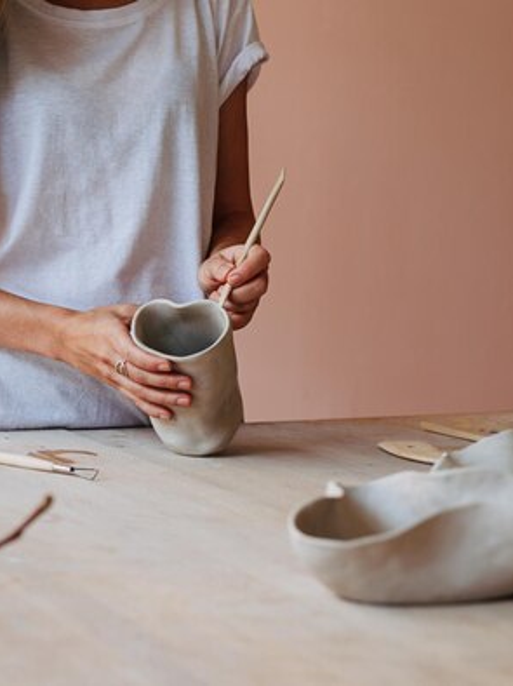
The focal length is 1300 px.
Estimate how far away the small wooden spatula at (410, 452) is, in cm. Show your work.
Edge pixels: (377, 443), (442, 457)
Actual size ≈ 6.8 cm
Size in pixels = sqrt((442 - 377)^2 + (457 - 443)^2) = 66 px
Depth = focal length * actual size / size in pixels = 1300 * 6.8 / 66 = 133.9 cm
